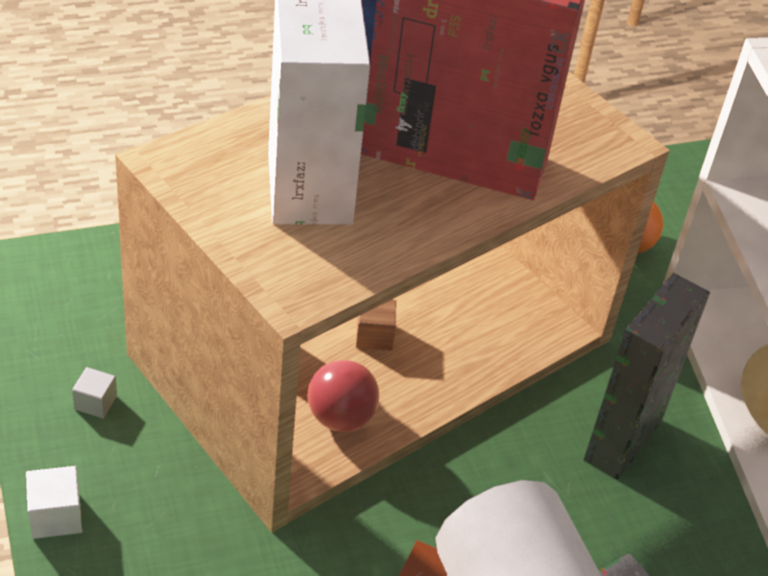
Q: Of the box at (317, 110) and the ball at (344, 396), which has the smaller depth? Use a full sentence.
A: Looking at the box at (317, 110) and the ball at (344, 396), what sits nearer the lens is the box.
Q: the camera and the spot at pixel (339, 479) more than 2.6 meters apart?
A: no
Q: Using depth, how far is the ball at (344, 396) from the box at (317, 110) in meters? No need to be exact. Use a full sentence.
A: The vector from the ball at (344, 396) to the box at (317, 110) has a length of 0.3 meters.
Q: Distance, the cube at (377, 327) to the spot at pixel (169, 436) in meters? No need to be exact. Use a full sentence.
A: Measured point to point, the cube at (377, 327) and the spot at pixel (169, 436) are 0.2 meters apart.
